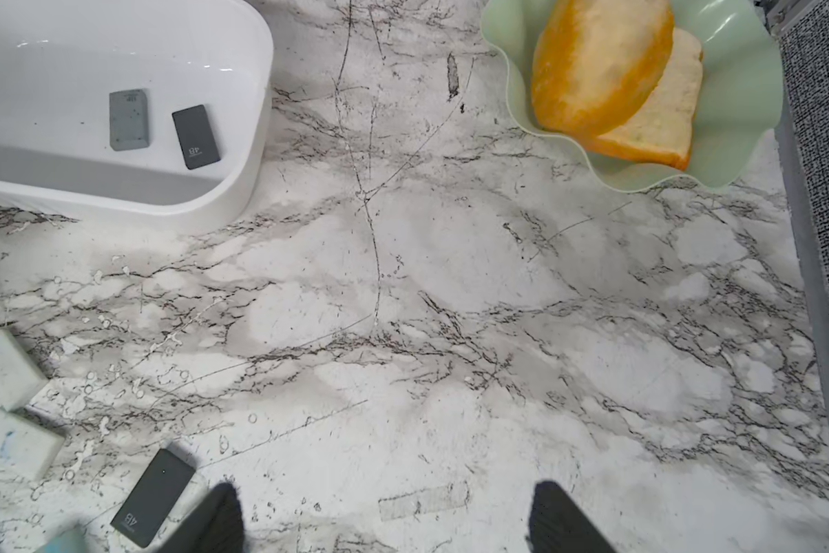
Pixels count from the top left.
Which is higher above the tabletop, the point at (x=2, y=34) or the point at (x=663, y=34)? It's the point at (x=663, y=34).
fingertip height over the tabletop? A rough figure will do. I'd estimate 0.22 m.
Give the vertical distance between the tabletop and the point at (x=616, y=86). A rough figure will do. It's 0.07 m up.
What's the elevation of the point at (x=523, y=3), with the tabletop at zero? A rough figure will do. Its height is 0.05 m.
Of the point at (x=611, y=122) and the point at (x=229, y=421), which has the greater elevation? It's the point at (x=611, y=122).
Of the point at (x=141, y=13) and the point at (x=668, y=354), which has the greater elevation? The point at (x=141, y=13) is higher.
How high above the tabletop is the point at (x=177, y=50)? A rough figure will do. Its height is 0.02 m.
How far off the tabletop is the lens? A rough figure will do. It's 0.33 m up.
